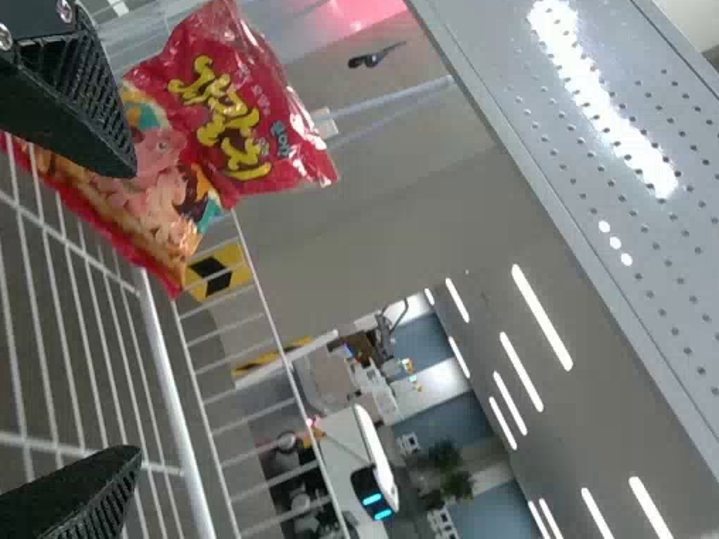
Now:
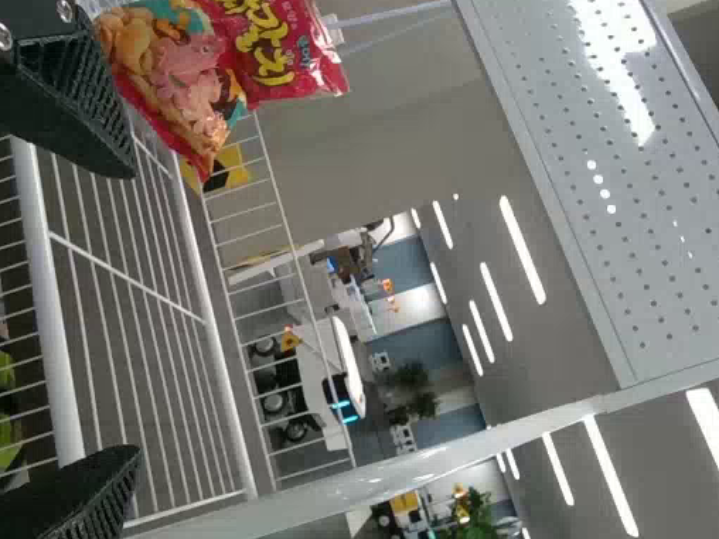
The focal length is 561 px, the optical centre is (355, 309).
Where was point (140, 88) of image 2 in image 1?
[88, 197]
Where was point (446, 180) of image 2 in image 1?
[456, 255]
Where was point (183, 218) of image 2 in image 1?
[155, 347]
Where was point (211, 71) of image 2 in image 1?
[172, 169]
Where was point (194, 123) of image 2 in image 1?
[156, 231]
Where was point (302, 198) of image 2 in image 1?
[310, 290]
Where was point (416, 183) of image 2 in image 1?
[423, 261]
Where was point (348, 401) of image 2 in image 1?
[380, 494]
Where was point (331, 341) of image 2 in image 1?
[356, 432]
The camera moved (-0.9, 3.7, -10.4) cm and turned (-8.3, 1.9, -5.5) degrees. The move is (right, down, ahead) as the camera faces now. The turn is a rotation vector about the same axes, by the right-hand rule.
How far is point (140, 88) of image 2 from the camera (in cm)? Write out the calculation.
In image 1: (88, 197)
Lens distortion: small
With the camera's turn undone = (88, 197) rotated by (8.3, -1.9, 5.5) degrees = (69, 79)
Parallax in x = 69 - 140 = -71 px
Pixels from centre = 69 - 355 = -286 px
Depth = (focal length * move right - pixels from centre * move ahead) / parallax = (561 * (-0.9) - (-286) * (-10.4)) / (-71) = (-504.9 - 2974.4) / (-71) = -3479.3 / (-71) = 49.0 cm
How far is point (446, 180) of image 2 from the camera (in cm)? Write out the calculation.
In image 1: (456, 255)
Lens distortion: small
With the camera's turn undone = (456, 255) rotated by (8.3, -1.9, 5.5) degrees = (448, 181)
Parallax in x = 448 - 446 = 2 px, too small to triangulate
Depth by eye ~ 224.5 cm
